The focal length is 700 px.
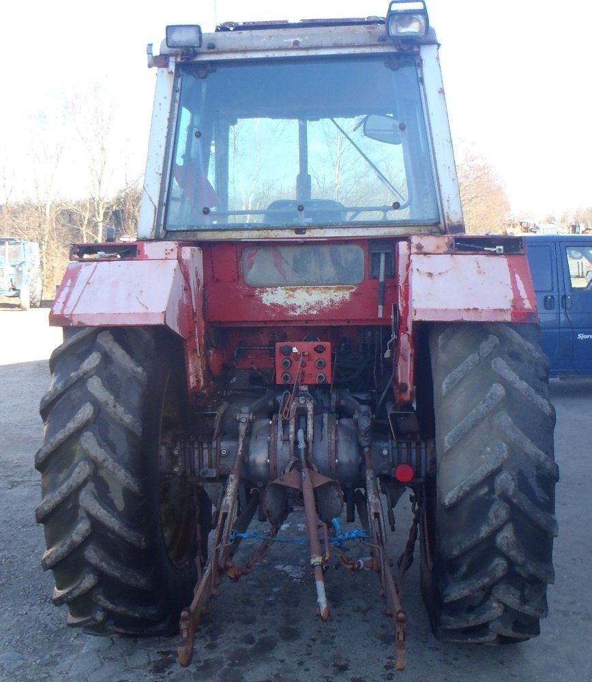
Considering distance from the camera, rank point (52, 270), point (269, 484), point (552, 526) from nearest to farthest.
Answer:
point (552, 526), point (269, 484), point (52, 270)

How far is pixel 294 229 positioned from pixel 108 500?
4.46 feet

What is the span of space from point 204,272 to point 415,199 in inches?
39.5

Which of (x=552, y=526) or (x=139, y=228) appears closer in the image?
(x=552, y=526)

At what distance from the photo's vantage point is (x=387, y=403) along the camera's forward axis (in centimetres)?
329

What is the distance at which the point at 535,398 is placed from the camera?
2496 mm

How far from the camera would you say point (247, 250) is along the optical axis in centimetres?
311

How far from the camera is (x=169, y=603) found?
9.26ft

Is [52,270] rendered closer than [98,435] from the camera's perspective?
No

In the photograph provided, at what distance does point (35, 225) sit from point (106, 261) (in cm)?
2752

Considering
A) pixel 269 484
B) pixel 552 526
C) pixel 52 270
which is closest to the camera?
pixel 552 526

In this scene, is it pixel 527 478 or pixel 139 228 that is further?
pixel 139 228

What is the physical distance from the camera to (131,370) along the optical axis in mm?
2658

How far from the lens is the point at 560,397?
8625 mm

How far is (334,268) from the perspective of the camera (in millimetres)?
3080

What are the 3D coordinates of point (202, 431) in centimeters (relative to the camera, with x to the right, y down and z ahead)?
(-43, 41, 320)

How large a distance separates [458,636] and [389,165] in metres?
1.99

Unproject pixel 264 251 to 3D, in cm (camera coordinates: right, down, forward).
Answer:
(-14, -40, 311)

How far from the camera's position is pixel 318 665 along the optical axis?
2797 millimetres

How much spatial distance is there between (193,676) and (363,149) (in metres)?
2.36

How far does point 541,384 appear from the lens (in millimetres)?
2551

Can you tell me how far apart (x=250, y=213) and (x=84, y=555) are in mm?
1619

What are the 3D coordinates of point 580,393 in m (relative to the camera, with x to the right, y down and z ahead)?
(3.61, 0.67, 8.89)
